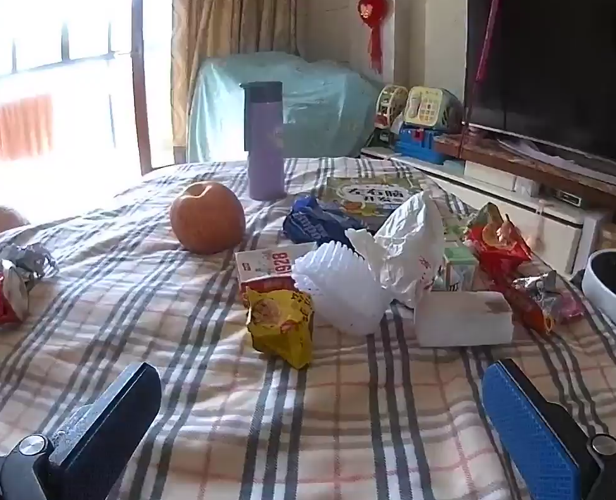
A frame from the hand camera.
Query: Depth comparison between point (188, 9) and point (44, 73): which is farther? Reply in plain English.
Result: I think point (44, 73).
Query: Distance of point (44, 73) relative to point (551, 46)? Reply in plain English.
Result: My estimate is 3938 mm.
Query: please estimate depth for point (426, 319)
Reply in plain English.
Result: It's about 290 mm away.
